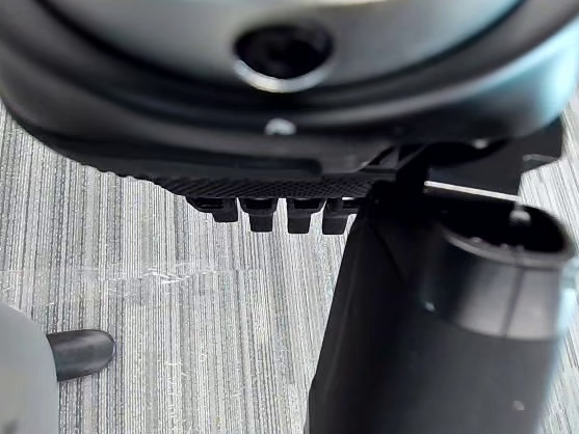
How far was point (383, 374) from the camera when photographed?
45mm

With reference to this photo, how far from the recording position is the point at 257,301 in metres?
0.608

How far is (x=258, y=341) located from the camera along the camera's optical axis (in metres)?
0.588

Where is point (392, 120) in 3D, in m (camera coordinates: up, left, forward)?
(0.015, -0.016, 0.051)

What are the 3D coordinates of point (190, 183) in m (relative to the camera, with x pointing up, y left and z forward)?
(0.008, 0.025, 0.079)

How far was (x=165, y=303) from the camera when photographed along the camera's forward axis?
56.3 centimetres

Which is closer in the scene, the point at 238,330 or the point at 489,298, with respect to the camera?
the point at 489,298

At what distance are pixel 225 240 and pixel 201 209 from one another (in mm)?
500

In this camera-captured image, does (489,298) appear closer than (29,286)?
Yes

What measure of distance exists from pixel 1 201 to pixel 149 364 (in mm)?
388

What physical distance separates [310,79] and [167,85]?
20mm

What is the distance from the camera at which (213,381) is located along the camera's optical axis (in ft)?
1.807

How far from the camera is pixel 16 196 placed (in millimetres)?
553

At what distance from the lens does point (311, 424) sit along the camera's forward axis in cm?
6.2

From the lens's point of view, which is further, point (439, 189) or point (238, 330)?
point (238, 330)

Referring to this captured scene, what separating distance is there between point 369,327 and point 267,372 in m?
0.604

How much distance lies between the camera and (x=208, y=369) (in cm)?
55.4

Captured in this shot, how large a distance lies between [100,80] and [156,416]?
63.0 centimetres

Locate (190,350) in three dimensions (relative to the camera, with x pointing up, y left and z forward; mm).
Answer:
(-244, 180, 554)

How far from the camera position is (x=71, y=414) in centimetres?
48.4

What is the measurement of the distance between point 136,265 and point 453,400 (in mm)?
615
